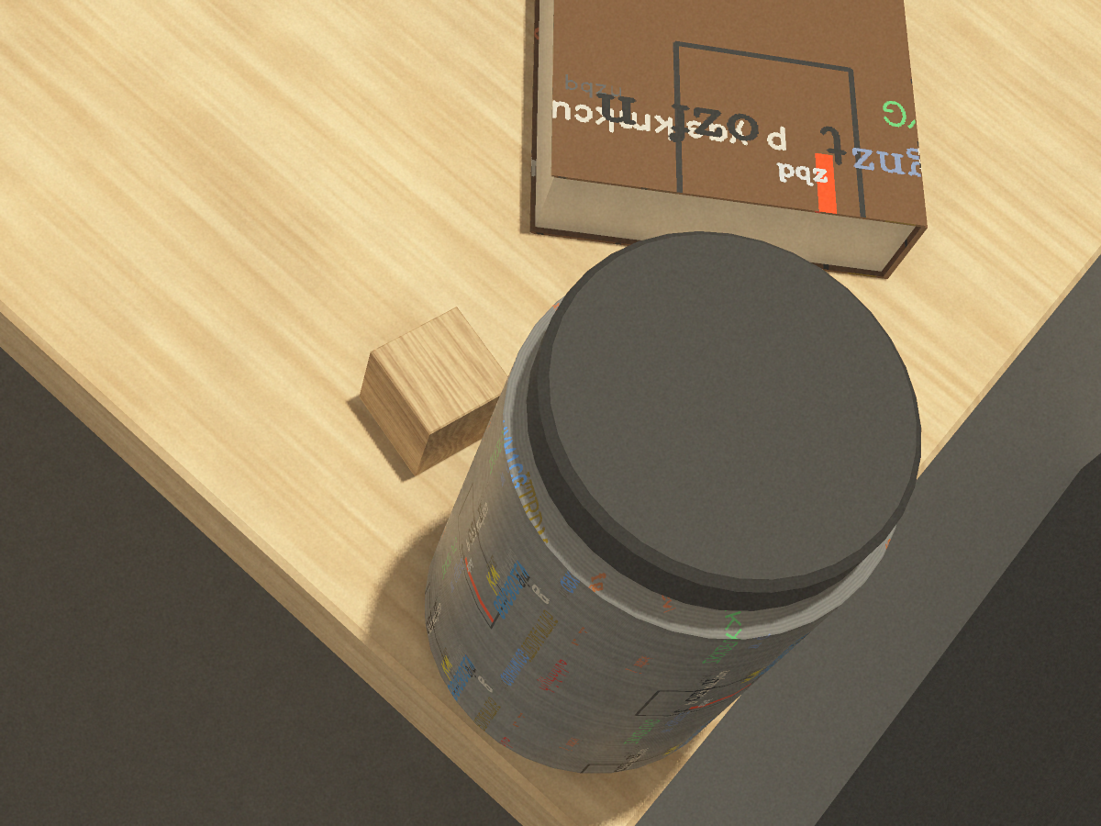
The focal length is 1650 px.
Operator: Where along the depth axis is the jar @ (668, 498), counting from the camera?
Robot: 32.4 cm
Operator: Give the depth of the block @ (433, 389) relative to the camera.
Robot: 44.8 cm
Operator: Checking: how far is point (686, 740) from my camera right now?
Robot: 43.1 cm
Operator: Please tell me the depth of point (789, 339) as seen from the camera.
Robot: 34.6 cm
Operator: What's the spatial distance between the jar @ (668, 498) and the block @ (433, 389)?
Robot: 13.8 cm
